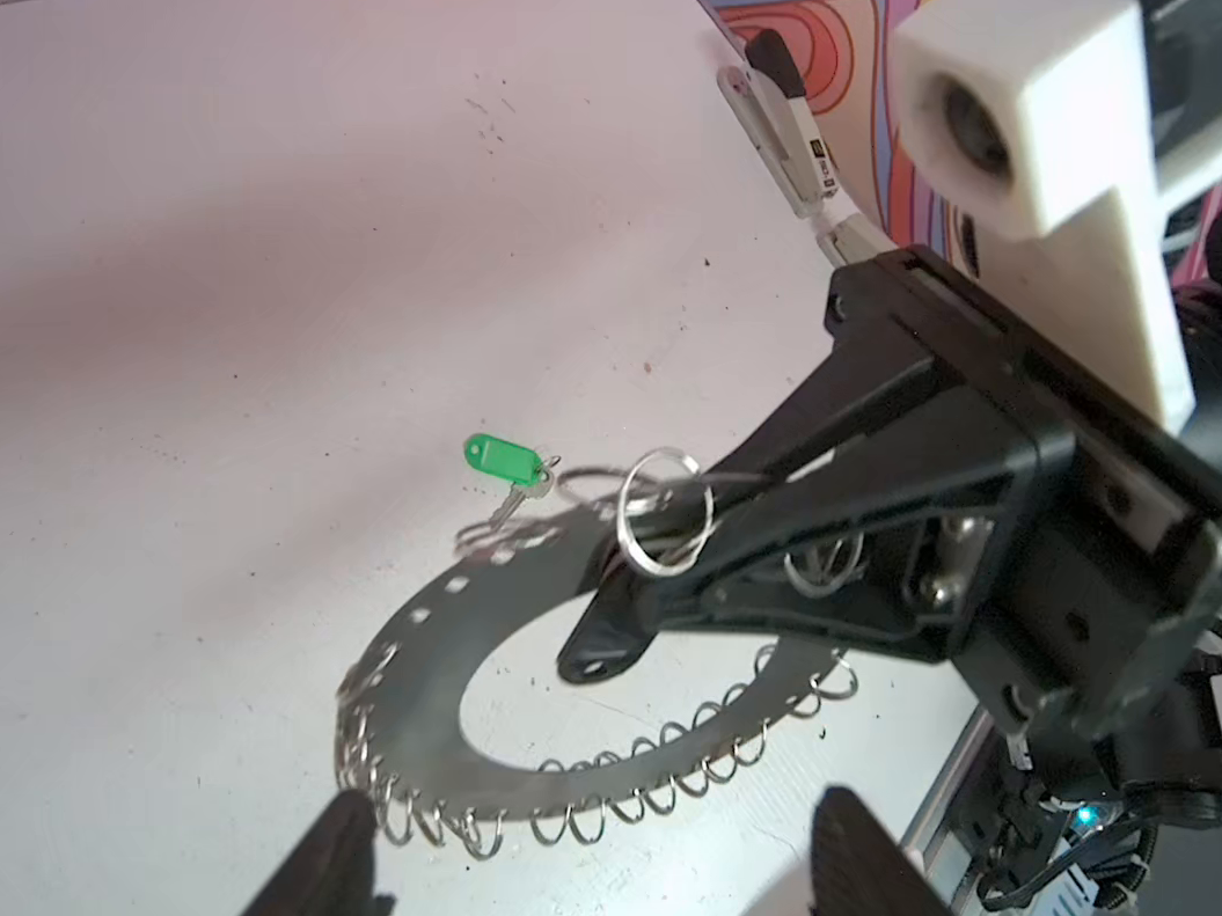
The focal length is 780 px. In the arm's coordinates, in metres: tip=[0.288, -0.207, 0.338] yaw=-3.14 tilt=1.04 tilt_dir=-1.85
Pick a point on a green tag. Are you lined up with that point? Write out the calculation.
Green tag: pixel (504, 460)
Going straight down, the gripper lands at: (294, 855)
Error right in the image ≈ 0.087 m
Error up in the image ≈ 0.199 m
Image right, in the arm's axes = (cos(yaw), sin(yaw)) = (cos(-3.14), sin(-3.14)) = (-1.000, -0.002)
Image up, in the arm's axes = (-sin(yaw), cos(yaw)) = (0.002, -1.000)
Move = error right × image right + error up × image up = 0.087 × (-1.000, -0.002) + 0.199 × (0.002, -1.000) = (-0.087, -0.199) m
Goal = tip + move = (0.288, -0.207) + (-0.087, -0.199) = (0.201, -0.406) m
Distance to move = √((-0.087)² + (-0.199)²) = 0.217 m
Lined up (within 0.02 m)? 0.217 ≥ 0.02, so no
